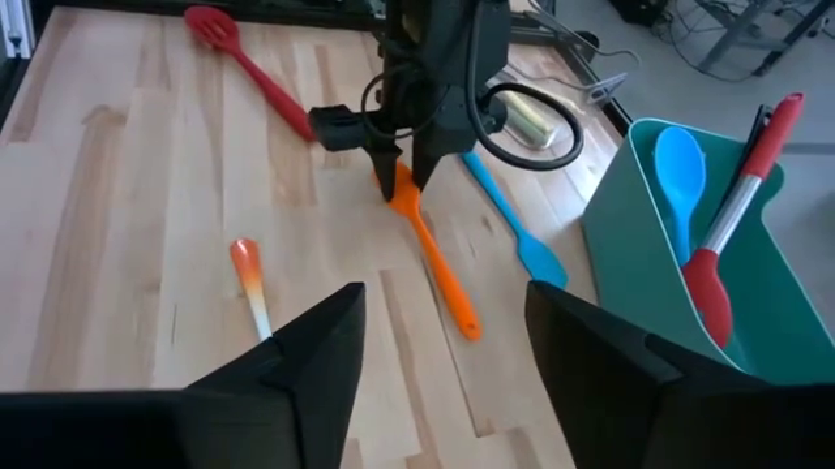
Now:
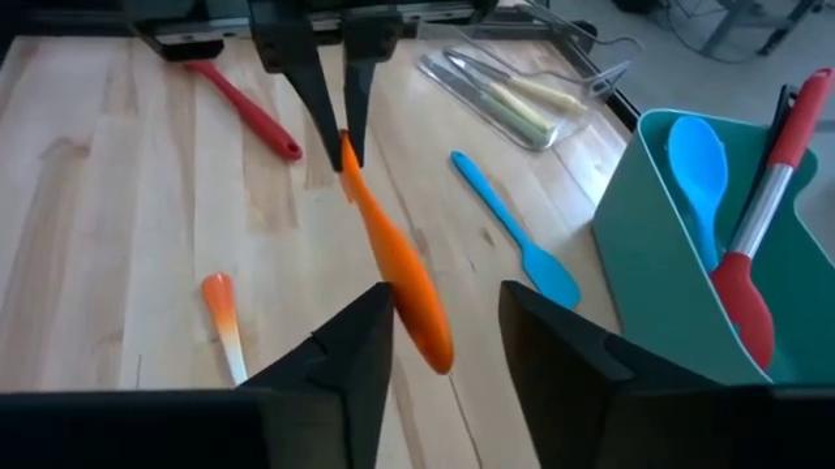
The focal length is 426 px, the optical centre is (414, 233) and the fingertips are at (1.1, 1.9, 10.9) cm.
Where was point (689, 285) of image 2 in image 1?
[663, 277]
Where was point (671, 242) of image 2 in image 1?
[650, 239]
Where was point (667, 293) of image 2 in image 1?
[643, 281]
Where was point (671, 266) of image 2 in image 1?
[648, 257]
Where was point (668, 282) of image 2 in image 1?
[645, 270]
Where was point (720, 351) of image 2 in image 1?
[686, 333]
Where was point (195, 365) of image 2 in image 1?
[224, 317]
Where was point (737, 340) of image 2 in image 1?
[701, 325]
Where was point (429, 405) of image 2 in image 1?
[428, 363]
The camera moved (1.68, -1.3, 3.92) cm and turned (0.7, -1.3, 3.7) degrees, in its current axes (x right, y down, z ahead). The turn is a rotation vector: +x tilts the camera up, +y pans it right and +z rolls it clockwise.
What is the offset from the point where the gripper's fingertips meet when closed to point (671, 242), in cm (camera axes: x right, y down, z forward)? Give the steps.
In image 1: (650, 239)
Lens distortion: small, but there's too little parallax to triangulate reliably
Depth ≈ 30.1 cm
Right of the camera ≈ 18.4 cm
Down from the camera ≈ 0.7 cm
Offset = (right, down, depth) − fingertips = (18.4, 0.7, 30.1) − (1.1, 1.9, 10.9) = (17.3, -1.2, 19.2) cm
Would closing now pinch that exact spot? no
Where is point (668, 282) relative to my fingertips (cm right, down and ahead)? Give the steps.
In image 1: (645, 270)
Lens distortion: small
Without the rotation = (645, 270) rotated by (-0.7, 1.3, -3.7) degrees = (660, 260)
Shift in y = 260 − 282 = -22 px
Pixels from centre = 260 − 233 = 27 px
Depth = (focal length × move down − pixels from centre × move ahead) / shift = (426 × (-1.3) − 27 × 3.92) / (-22) = (-553.8 − 105.84) / (-22) = -659.64 / (-22) = 30.0 cm
Right of the camera ≈ 18.1 cm
Down from the camera ≈ 3.5 cm
Offset = (right, down, depth) − fingertips = (18.1, 3.5, 30.0) − (1.1, 1.9, 10.9) = (17.0, 1.6, 19.1) cm
Would closing now pinch that exact spot? no
